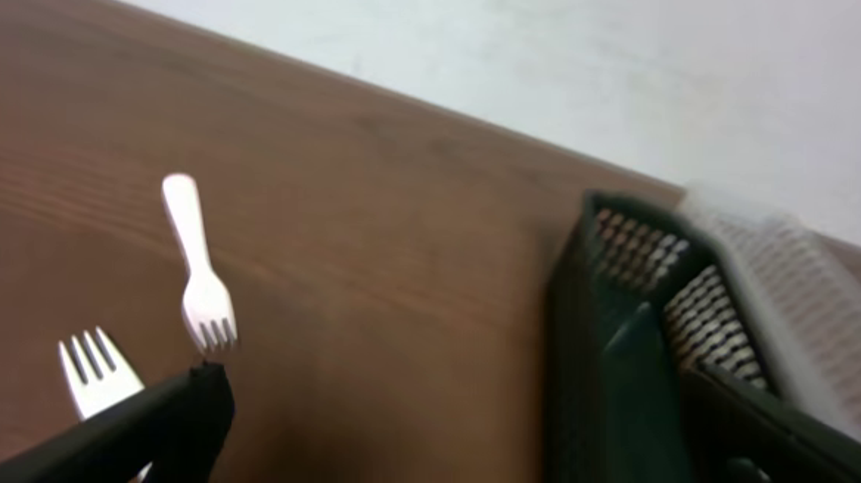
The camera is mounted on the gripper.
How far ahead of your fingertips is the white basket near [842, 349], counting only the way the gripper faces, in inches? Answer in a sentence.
The forward offset of the white basket near [842, 349] from the gripper's fingertips along the approach axis is 8.4 inches.

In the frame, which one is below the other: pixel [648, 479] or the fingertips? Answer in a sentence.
In the frame, pixel [648, 479] is below the fingertips.

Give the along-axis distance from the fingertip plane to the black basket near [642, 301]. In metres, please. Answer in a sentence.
The forward offset of the black basket near [642, 301] from the gripper's fingertips along the approach axis is 0.281 metres.

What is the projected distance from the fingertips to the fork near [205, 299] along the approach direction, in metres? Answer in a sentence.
The forward offset of the fork near [205, 299] from the gripper's fingertips along the approach axis is 0.168 metres.

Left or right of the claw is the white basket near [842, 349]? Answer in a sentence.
Horizontally, the white basket near [842, 349] is offset from the gripper to the right.

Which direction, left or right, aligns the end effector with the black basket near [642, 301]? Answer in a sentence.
Relative to the end effector, the black basket near [642, 301] falls on the right.

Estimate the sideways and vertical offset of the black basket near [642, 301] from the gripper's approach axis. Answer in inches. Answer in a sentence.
The alignment correction needed for the black basket near [642, 301] in the gripper's own frame is 6.8 inches right and 7.2 inches down.

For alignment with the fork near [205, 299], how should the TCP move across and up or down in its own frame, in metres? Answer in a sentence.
The alignment correction needed for the fork near [205, 299] in the gripper frame is 0.147 metres left and 0.100 metres down.

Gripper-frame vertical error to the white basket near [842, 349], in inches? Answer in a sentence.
The TCP, moving up or down in the gripper's own frame to center on the white basket near [842, 349], needs to go 7.1 inches down.

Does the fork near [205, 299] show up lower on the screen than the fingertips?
No.

